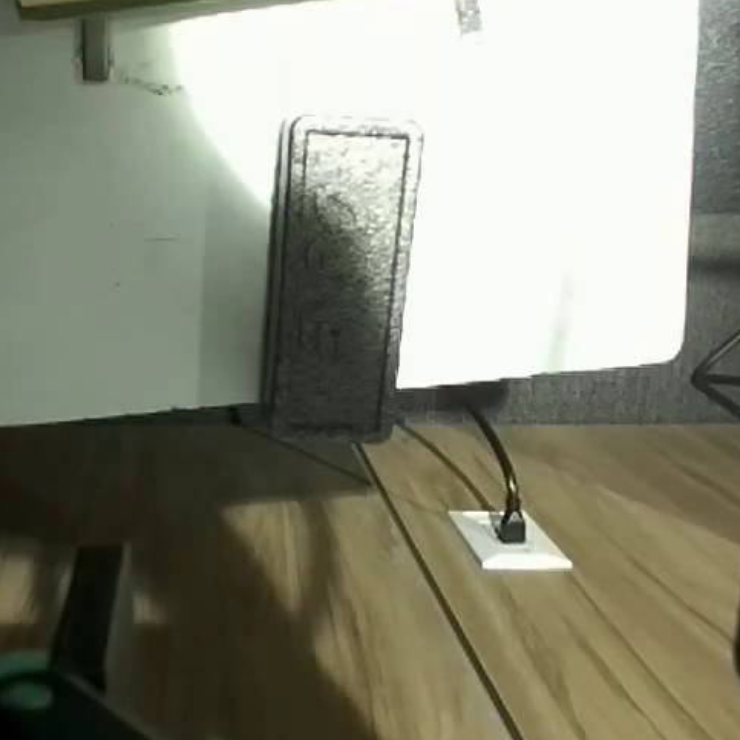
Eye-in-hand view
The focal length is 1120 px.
Ignore everything else; how wide is the dark block?
A. 0.03 m
B. 0.10 m
C. 0.02 m
D. 0.06 m
D
Tell me the distance between the dark block @ x=342, y=281 and the white bench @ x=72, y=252.
A. 0.11 m
B. 0.06 m
C. 0.04 m
A
camera to the dark block distance pls
A. 0.22 m
B. 0.45 m
B
depth of the white bench
A. 0.12 m
B. 0.45 m
C. 0.24 m
D. 0.87 m
B
What's your best estimate of how long the dark block is?
A. 0.12 m
B. 0.06 m
C. 0.09 m
D. 0.04 m
A
